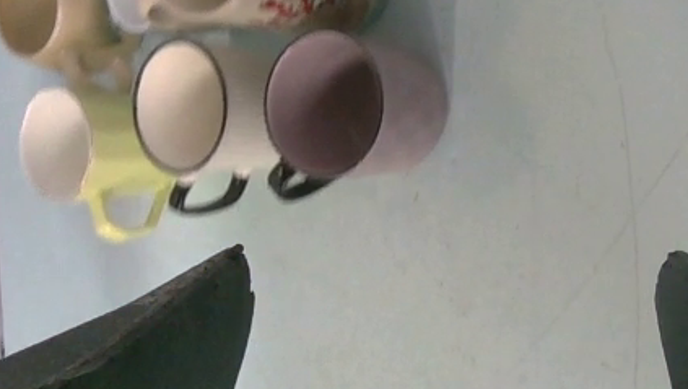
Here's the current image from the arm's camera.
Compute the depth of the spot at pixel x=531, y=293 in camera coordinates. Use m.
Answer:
Somewhere near 0.442m.
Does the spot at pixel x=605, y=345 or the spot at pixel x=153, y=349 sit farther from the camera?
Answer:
The spot at pixel x=605, y=345 is more distant.
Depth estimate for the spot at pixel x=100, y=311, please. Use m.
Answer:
Estimated at 0.711m.
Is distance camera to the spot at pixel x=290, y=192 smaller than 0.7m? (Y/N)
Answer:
Y
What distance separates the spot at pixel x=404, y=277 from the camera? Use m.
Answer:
0.500m or so.
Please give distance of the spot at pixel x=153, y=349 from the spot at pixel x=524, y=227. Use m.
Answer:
Approximately 0.365m.
